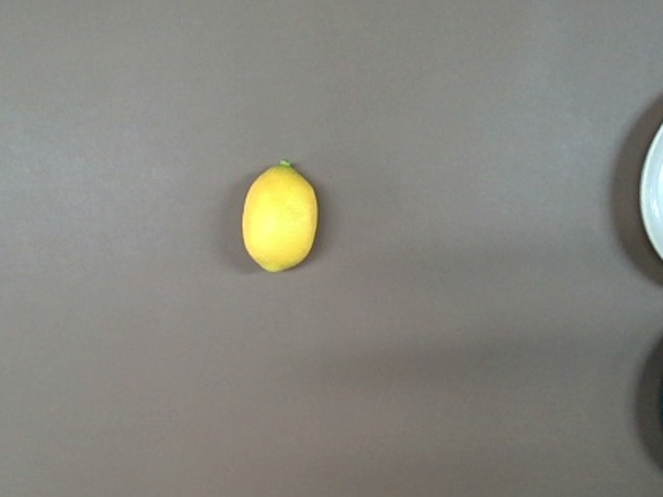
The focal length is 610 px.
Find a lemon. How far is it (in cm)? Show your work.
Pixel: (279, 208)
Opposite edges: (280, 164), (280, 271)
Apparent span = 271 - 164 = 107 px
True span: about 8.9 cm
Distance = focal length * true span / apparent span = 610 * 8.9 / 107 = 50.7 cm
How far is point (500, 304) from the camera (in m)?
0.564
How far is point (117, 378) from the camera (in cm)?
58.1
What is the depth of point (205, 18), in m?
0.522
